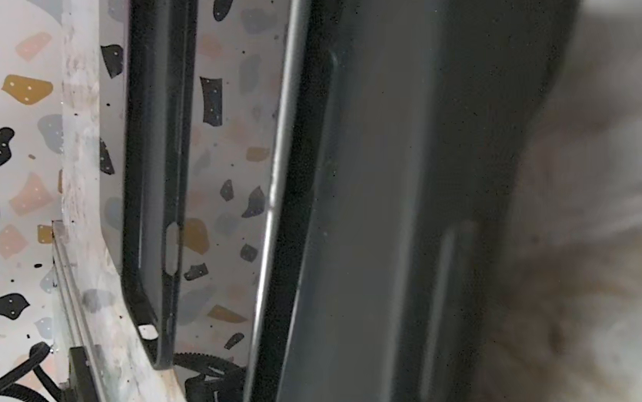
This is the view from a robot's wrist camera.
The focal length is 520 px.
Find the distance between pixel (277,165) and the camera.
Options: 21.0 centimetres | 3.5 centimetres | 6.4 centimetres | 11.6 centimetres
11.6 centimetres
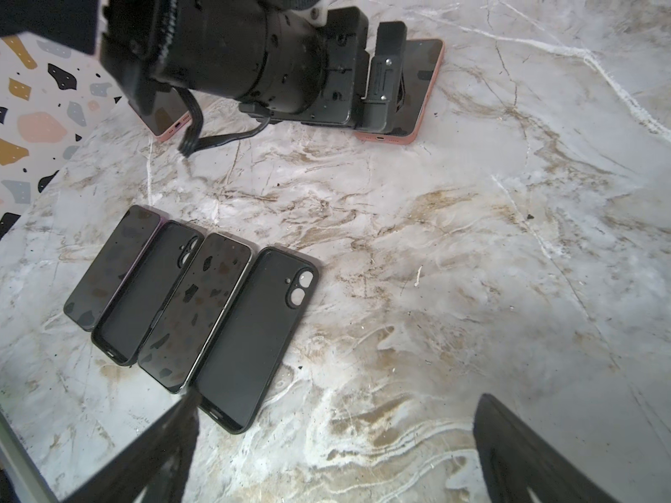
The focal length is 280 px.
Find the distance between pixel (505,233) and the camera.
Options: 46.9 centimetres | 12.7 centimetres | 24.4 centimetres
24.4 centimetres
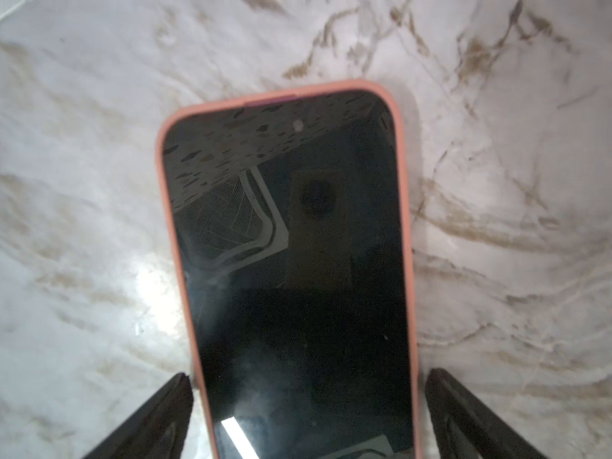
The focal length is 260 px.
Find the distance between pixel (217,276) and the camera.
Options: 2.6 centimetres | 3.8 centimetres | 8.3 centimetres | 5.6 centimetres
8.3 centimetres
